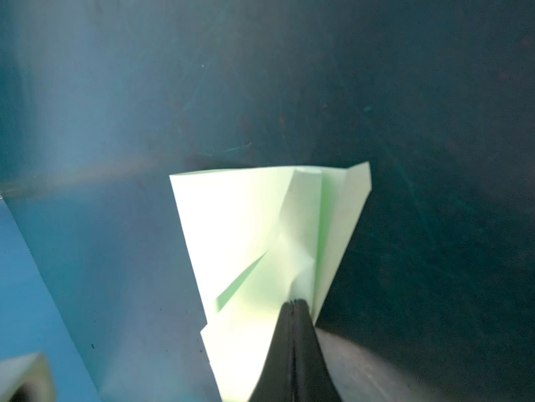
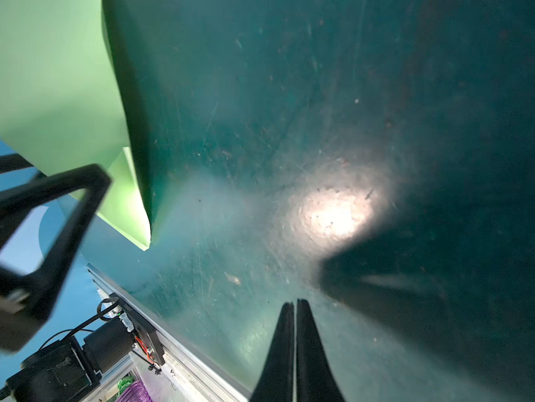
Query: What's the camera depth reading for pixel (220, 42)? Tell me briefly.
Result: Roughly 0.088 metres.
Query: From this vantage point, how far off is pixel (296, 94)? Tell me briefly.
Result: Estimated at 0.075 metres.
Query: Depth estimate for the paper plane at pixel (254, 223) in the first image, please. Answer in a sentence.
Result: The depth is 0.095 metres.
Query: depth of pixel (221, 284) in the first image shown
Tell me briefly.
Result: Looks like 0.124 metres.
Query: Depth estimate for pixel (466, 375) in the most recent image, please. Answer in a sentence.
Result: I'd say 0.071 metres.
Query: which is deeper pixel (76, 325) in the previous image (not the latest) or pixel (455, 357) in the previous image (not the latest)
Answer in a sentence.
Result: Pixel (76, 325) in the previous image (not the latest) is further away.
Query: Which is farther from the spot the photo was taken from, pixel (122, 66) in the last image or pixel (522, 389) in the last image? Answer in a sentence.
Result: I'd go with pixel (122, 66) in the last image.
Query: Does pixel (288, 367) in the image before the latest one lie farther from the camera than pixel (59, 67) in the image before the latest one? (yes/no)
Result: No.
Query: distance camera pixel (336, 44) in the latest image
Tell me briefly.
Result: Approximately 0.060 metres.
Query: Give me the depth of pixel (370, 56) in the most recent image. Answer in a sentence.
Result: The camera is 0.056 metres from pixel (370, 56) in the most recent image.
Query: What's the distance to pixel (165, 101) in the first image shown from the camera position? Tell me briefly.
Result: Around 0.113 metres.
